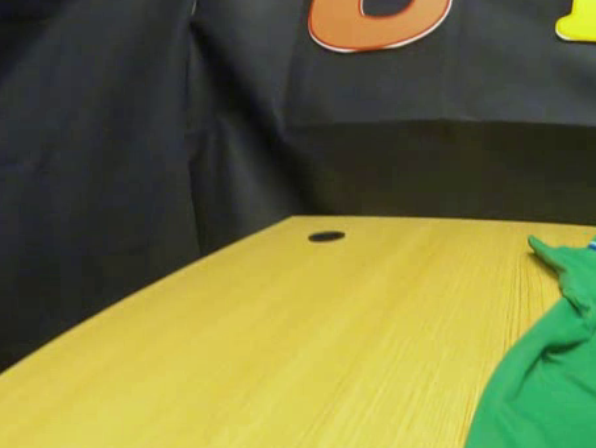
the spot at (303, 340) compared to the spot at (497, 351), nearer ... The spot at (497, 351).
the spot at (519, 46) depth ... 53 centimetres.
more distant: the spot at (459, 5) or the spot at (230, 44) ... The spot at (230, 44).
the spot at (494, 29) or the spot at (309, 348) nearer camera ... The spot at (309, 348).
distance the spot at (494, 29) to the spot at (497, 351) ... 55 centimetres.
